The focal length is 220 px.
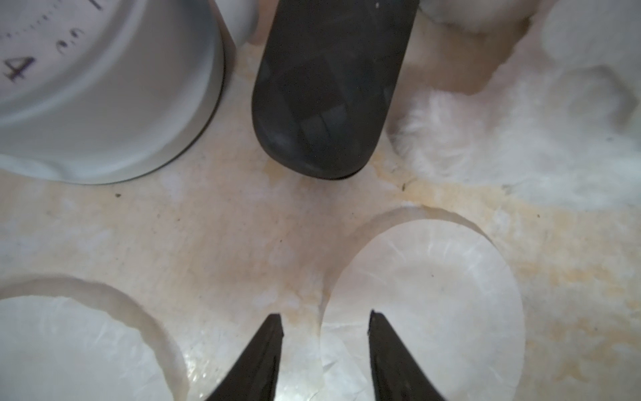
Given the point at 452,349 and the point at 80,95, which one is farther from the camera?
the point at 452,349

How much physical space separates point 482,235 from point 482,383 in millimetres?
81

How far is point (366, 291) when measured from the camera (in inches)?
4.90

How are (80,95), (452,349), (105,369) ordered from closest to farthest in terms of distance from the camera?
(80,95) < (105,369) < (452,349)

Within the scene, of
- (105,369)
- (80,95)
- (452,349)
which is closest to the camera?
(80,95)

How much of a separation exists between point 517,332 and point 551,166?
10.5 centimetres

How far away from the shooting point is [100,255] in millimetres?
107

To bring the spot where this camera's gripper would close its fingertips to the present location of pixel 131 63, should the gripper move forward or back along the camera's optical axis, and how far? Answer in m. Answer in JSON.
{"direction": "back", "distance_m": 0.025}

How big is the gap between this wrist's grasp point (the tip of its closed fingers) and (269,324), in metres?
0.02

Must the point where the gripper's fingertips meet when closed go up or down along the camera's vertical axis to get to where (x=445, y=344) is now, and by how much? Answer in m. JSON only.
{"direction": "down", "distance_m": 0.028}

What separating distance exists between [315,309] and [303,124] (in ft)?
0.29

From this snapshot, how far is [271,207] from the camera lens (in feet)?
0.39

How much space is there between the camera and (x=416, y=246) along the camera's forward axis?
13.0 cm

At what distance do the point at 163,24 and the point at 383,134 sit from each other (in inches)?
4.12

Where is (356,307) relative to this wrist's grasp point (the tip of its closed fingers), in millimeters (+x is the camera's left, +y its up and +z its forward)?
(-18, -6, 28)

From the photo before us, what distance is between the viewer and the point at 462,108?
9.4 centimetres

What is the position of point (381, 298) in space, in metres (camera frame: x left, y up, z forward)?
(-0.032, -0.052, 0.126)

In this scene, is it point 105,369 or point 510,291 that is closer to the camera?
point 105,369

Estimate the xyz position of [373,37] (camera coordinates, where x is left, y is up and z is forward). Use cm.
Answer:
(-2.1, 6.5, 9.7)

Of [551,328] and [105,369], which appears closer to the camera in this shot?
[105,369]

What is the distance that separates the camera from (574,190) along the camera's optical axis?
11.4 cm

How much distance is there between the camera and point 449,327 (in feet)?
0.43

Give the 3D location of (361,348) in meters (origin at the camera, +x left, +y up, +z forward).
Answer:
(-0.021, -0.077, 0.123)

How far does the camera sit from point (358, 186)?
0.13 m

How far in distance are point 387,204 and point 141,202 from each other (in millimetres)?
127

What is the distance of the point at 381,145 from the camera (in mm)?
129

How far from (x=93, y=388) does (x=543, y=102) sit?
210 mm
